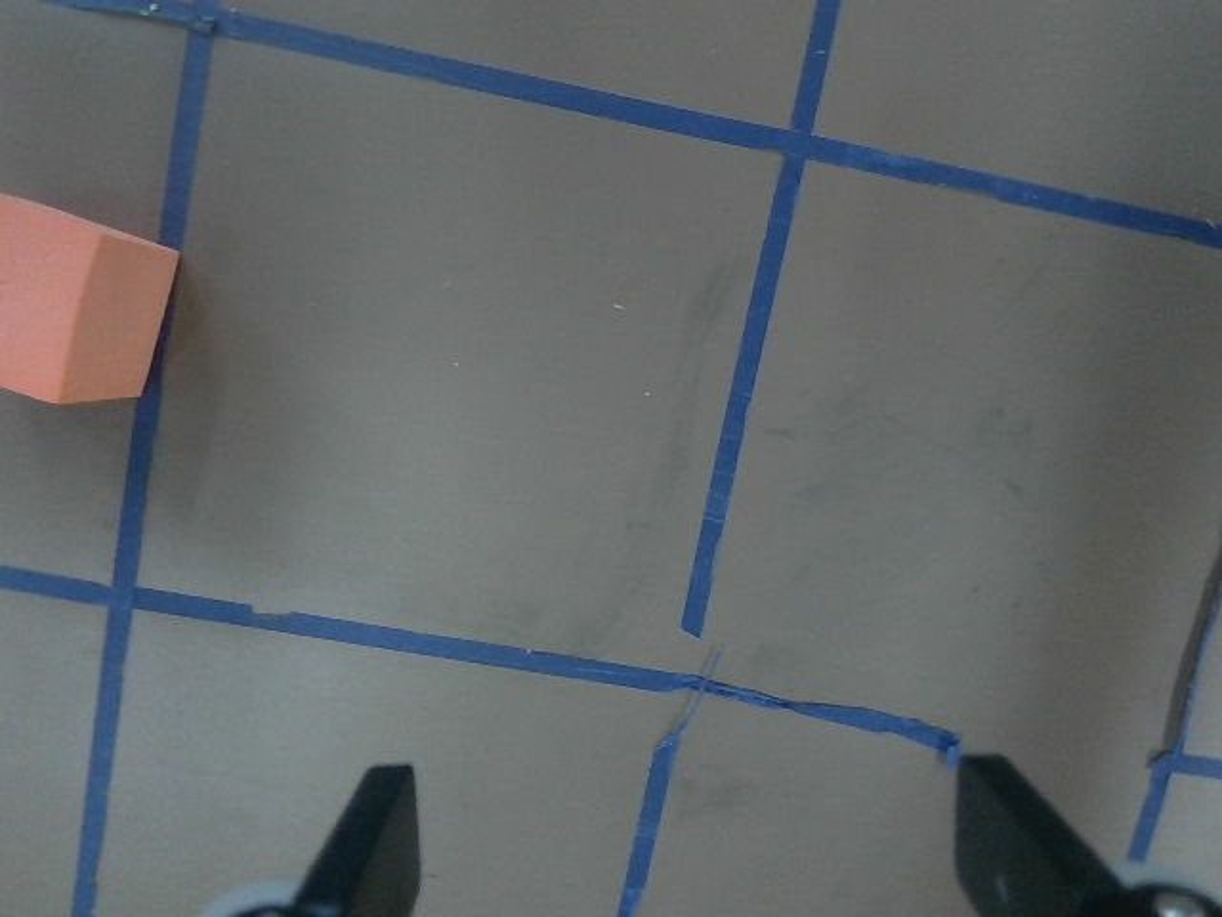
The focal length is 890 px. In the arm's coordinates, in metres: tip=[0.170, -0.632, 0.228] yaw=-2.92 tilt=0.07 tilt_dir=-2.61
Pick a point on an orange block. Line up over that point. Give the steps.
Orange block: at (83, 285)
Going straight down, the gripper lands at: (611, 552)
Error right in the picture ≈ -0.181 m
Error up in the picture ≈ 0.111 m
Picture right, in the arm's axes = (cos(yaw), sin(yaw)) = (cos(-2.92), sin(-2.92)) = (-0.976, -0.220)
Picture up, in the arm's axes = (-sin(yaw), cos(yaw)) = (0.220, -0.976)
Move = error right × picture right + error up × picture up = -0.181 × (-0.976, -0.220) + 0.111 × (0.220, -0.976) = (0.201, -0.069) m
Target = tip + move = (0.170, -0.632) + (0.201, -0.069) = (0.371, -0.701) m
Distance to move = √(0.201² + (-0.069)²) = 0.213 m
Lined up before the move (within 0.02 m)? 0.213 ≥ 0.02, so no
